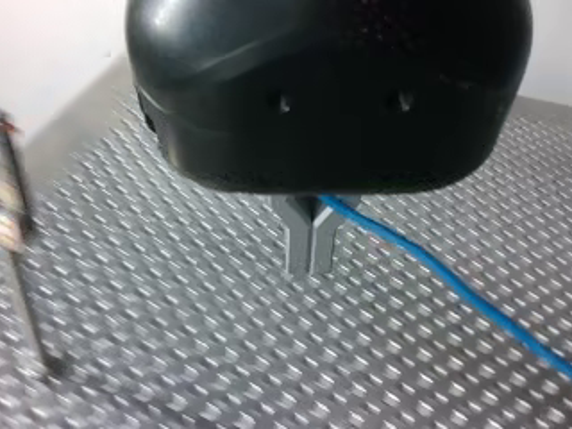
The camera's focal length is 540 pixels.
Q1. the depth at the spot at pixel 349,412?
A: 16.7 centimetres
B: 31.8 centimetres
A1. B

Q2. I want to know how far the spot at pixel 347,77 is from the camera.
A: 7.9 centimetres
B: 4.3 centimetres
A2. A

Q3. Using depth, how far is the spot at pixel 159,202 from the post at 16,260?
A: 78.6 centimetres
B: 38.6 centimetres
C: 19.0 centimetres
D: 9.3 centimetres
A3. C

Q4. Checking: how far is the spot at pixel 347,77 from the spot at pixel 349,412?
A: 13.3 centimetres
B: 27.6 centimetres
A4. B

